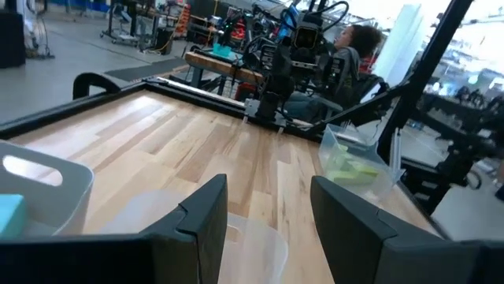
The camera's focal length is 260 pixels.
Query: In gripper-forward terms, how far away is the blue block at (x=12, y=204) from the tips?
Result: 9.2 centimetres
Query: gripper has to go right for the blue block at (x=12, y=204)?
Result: No
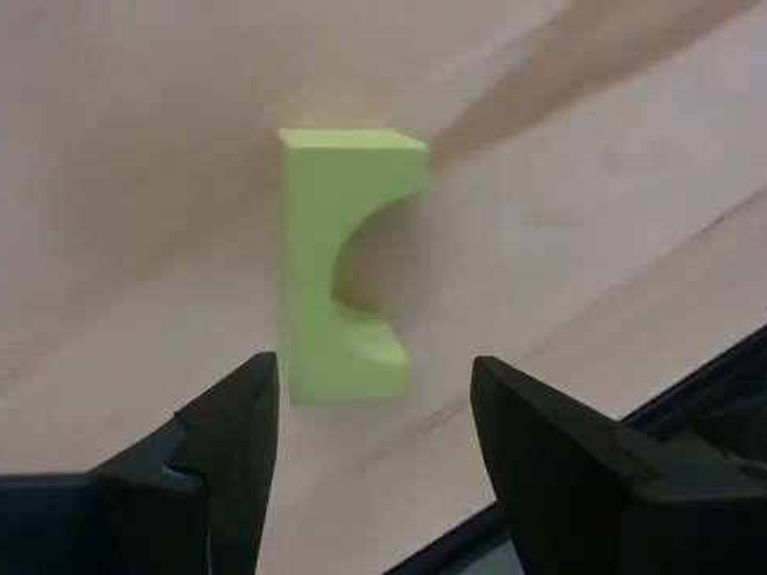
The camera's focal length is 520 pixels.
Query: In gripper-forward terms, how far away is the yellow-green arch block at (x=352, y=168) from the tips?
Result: 0.8 centimetres
